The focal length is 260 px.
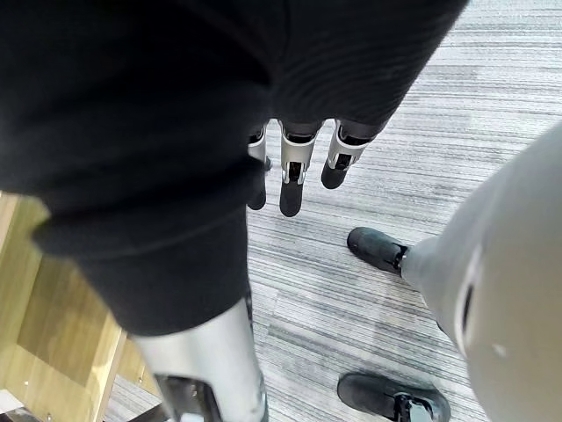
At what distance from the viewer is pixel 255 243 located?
0.65 m

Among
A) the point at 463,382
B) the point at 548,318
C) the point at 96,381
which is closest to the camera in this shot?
the point at 548,318

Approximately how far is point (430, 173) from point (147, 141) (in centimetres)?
60.2

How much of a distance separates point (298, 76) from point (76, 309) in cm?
50.1

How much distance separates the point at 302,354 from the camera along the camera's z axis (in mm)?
560

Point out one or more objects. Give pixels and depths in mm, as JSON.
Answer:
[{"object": "grey carpet", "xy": [457, 115], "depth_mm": 540}]

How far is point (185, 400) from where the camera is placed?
2.60 inches

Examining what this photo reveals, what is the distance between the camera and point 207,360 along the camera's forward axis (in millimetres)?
64

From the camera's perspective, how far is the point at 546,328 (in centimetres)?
12.0

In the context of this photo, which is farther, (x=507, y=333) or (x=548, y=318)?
(x=507, y=333)

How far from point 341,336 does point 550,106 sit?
59.0 centimetres

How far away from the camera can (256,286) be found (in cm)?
62.4

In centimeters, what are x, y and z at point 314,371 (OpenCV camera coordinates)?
(8.3, 30.8, 54.6)

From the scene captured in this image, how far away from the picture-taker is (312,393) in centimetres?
54.1

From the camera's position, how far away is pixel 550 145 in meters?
0.13

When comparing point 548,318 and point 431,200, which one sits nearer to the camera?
point 548,318

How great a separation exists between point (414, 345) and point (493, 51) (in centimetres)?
61.0

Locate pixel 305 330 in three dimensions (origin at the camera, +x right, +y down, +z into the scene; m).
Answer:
(0.066, 0.232, 0.567)
